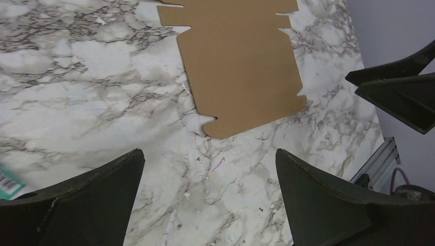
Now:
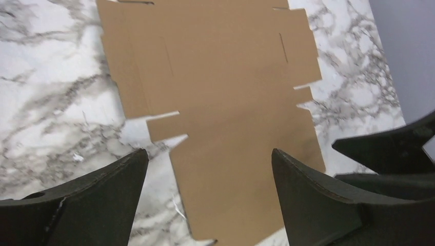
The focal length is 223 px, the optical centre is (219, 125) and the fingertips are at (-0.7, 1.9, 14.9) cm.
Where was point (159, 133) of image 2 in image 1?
[167, 19]
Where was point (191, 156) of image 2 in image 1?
[195, 45]
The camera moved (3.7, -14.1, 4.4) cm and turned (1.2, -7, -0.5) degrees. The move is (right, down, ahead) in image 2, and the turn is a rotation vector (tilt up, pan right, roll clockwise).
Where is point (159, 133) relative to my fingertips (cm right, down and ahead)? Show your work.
Same point in image 1: (167, 19)
Lens distortion: small
With the camera's turn undone = (167, 19) rotated by (-1.2, 7, 0.5) degrees = (196, 26)
Parallax in y = 26 − 133 = -107 px
Pixels from centre = 26 − 125 = -99 px
Depth = (focal length × move down − pixels from centre × move ahead) ÷ parallax = (223 × (-14.1) − (-99) × 4.4) ÷ (-107) = (-3144.3 − (-435.6)) ÷ (-107) = -2708.7 ÷ (-107) = 25.3 cm
Right of the camera = (x − centre x) × depth ÷ focal length = (159 − 219) × 25.3 ÷ 223 = -6.8 cm
Down from the camera = (y − centre y) × depth ÷ focal length = (133 − 125) × 25.3 ÷ 223 = 0.9 cm
From the fingertips = (right, down, depth) − fingertips = (-6.8, 0.9, 25.3) − (-0.7, 1.9, 14.9) = (-6.1, -1.0, 10.4) cm
Would closing now pinch that exact spot? no
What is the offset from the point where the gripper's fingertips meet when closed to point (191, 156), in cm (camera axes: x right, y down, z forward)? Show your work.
Same point in image 1: (195, 45)
Lens distortion: small
With the camera's turn undone = (195, 45) rotated by (-1.2, 7, 0.5) degrees = (223, 51)
Parallax in y = 51 − 156 = -105 px
Pixels from centre = 51 − 125 = -74 px
Depth = (focal length × move down − pixels from centre × move ahead) ÷ parallax = (223 × (-14.1) − (-74) × 4.4) ÷ (-105) = (-3144.3 − (-325.6)) ÷ (-105) = -2818.7 ÷ (-105) = 26.8 cm
Right of the camera = (x − centre x) × depth ÷ focal length = (191 − 219) × 26.8 ÷ 223 = -3.4 cm
Down from the camera = (y − centre y) × depth ÷ focal length = (156 − 125) × 26.8 ÷ 223 = 3.7 cm
From the fingertips = (right, down, depth) − fingertips = (-3.4, 3.7, 26.8) − (-0.7, 1.9, 14.9) = (-2.7, 1.8, 11.9) cm
Would closing now pinch that exact spot? no
